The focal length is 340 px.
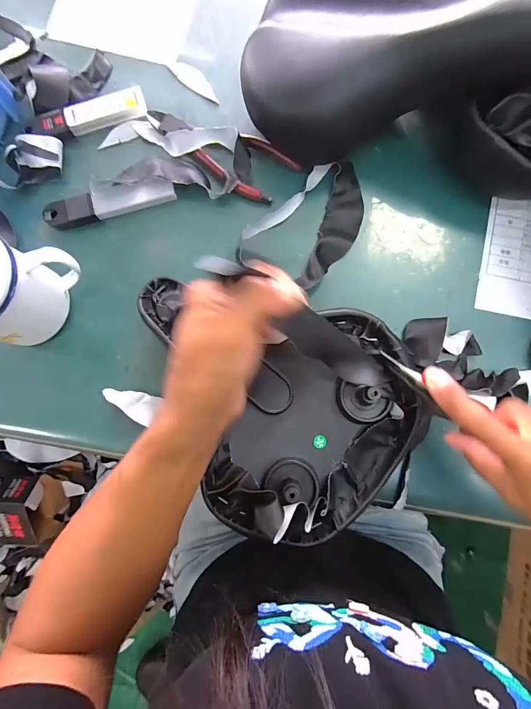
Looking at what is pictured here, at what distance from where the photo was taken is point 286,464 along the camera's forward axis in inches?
10.27

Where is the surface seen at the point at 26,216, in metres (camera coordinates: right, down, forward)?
(-0.249, -0.144, 0.357)

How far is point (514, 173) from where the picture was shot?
315 mm

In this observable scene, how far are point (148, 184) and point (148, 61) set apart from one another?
15.4cm

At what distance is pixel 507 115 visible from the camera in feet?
0.918

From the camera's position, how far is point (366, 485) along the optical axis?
0.267m

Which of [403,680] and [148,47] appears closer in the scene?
[403,680]

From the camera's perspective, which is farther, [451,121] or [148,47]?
[148,47]

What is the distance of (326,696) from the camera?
13.6 cm

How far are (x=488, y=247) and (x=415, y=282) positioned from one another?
7.7 centimetres

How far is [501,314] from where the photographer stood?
12.58 inches

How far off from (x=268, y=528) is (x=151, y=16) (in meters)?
0.522

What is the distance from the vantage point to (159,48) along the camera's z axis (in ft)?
1.207

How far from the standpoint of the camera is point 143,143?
35.5 cm

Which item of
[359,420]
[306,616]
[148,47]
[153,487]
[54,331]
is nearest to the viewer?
[306,616]

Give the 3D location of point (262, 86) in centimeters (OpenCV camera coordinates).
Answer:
(-0.3, -22.8, 29.1)

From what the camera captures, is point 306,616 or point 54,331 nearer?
point 306,616

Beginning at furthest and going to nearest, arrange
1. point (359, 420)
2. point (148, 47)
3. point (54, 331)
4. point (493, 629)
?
point (493, 629) → point (148, 47) → point (54, 331) → point (359, 420)

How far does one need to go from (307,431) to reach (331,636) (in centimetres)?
13.0

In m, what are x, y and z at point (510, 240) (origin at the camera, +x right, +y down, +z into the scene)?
(0.235, -0.110, 0.329)

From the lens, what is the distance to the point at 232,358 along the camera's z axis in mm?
187

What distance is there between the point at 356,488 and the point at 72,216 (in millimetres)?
361

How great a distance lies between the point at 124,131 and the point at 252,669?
445 millimetres
